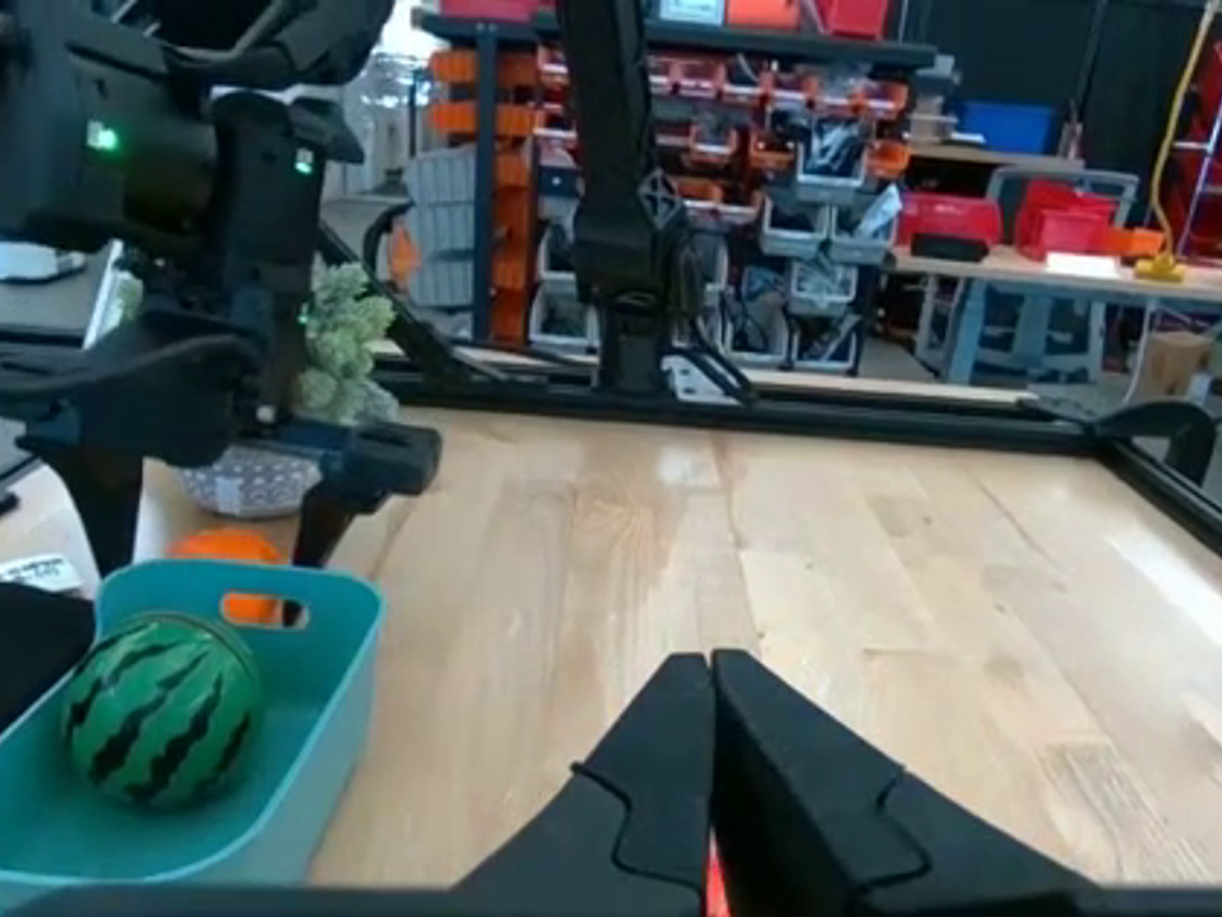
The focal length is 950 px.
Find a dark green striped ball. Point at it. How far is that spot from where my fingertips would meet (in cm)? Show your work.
Where the fingertips would meet: at (703, 688), depth: about 10.9 cm
Dark green striped ball: at (161, 711), depth: about 28.0 cm
Forward = object depth - fingertip depth = 28.0 - 10.9 = 17.1 cm
Right of the fingertips: about -14.5 cm
Down from the fingertips: about 3.6 cm
Total distance = sqrt(forward^2 + right^2 + down^2) = sqrt(17.1^2 + (-14.5)^2 + 3.6^2) = 22.7 cm
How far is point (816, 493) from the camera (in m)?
0.60
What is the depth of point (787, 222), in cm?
205.7
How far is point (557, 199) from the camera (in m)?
2.28
